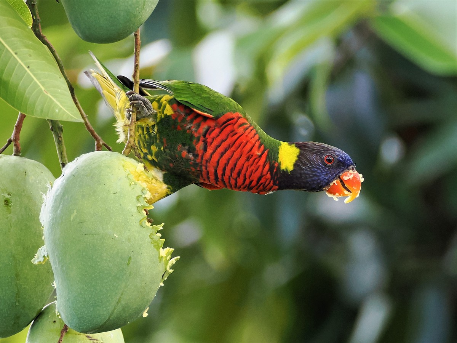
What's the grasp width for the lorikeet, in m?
roughly 0.071 m
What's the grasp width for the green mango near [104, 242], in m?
Approximately 0.072 m.
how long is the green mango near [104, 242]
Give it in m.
I'd say 0.109 m.
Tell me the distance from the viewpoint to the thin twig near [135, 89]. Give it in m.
0.501 m from the camera.
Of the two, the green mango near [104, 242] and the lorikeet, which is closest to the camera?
The green mango is closest.
